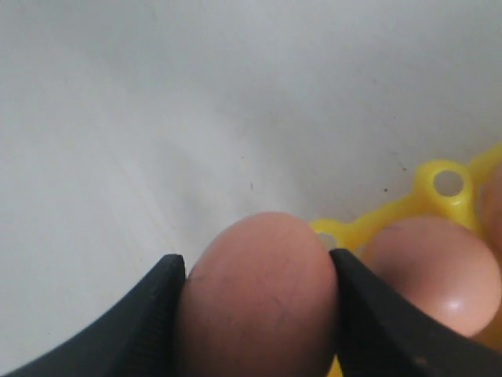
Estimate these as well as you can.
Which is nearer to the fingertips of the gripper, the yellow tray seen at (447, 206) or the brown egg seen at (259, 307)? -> Between the brown egg seen at (259, 307) and the yellow tray seen at (447, 206), the end-of-arm tool is nearest to the brown egg.
